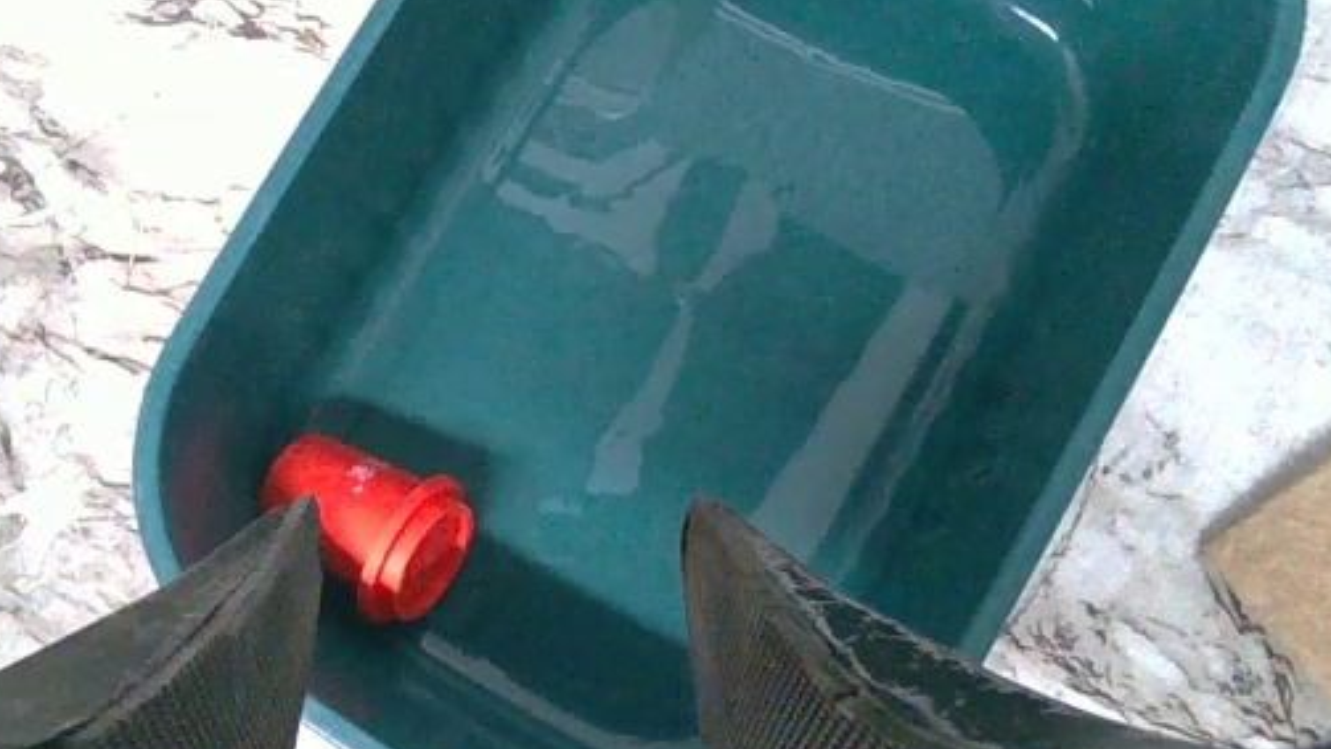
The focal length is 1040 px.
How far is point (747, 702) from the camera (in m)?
0.107
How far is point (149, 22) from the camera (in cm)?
29.0
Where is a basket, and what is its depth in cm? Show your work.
Pixel: (1215, 88)
Endpoints: (357, 31), (1086, 471)
Apparent size = sqrt((1086 - 357)^2 + (471 - 31)^2) = 851 px
True size: about 16.5 cm
Distance = focal length * true size / apparent size = 1040 * 16.5 / 851 = 20.2 cm
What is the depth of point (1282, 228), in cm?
25.5
